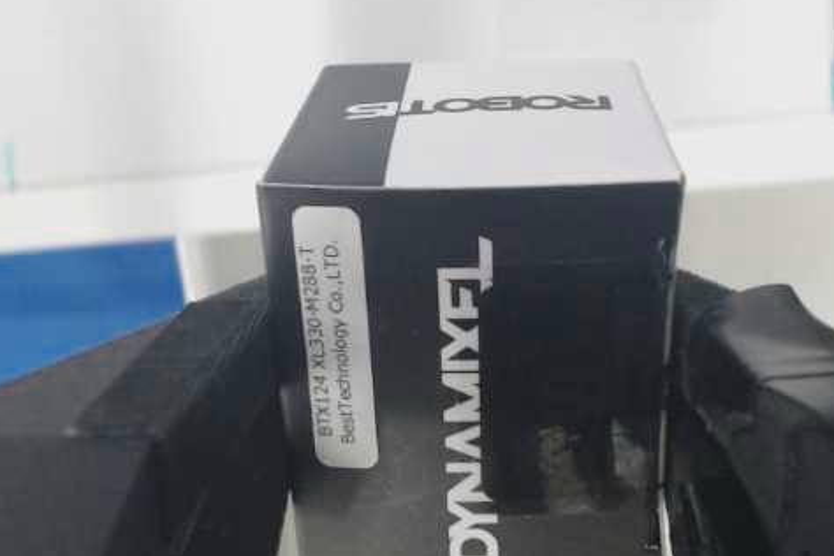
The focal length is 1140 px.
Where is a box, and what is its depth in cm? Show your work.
Pixel: (468, 220)
Edges: (276, 334), (667, 329)
Span in pixels = sqrt((667 - 276)**2 + (334 - 329)**2) = 391 px
Physical span ~ 4.2 cm
Depth = focal length * physical span / span in pixels = 1140 * 4.2 / 391 = 12.2 cm
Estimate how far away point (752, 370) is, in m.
0.103
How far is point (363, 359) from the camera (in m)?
0.123
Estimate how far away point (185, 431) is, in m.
0.101
